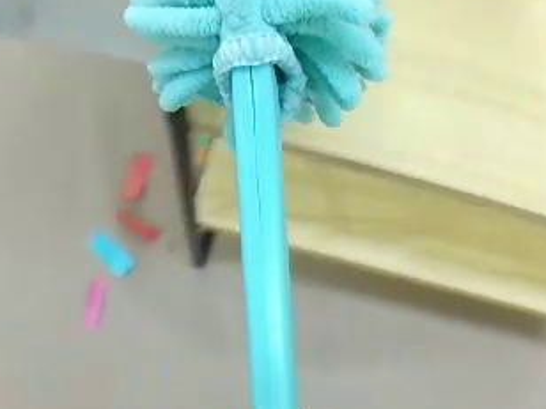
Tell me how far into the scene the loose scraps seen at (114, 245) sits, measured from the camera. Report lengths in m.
roughly 0.627 m

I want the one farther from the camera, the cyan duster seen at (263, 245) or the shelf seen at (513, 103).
the shelf

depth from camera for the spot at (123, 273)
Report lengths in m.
roughly 0.619 m

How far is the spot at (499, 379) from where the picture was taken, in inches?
roughly 24.2 in

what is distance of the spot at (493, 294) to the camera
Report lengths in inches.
roughly 18.6 in

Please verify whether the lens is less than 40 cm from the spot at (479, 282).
no

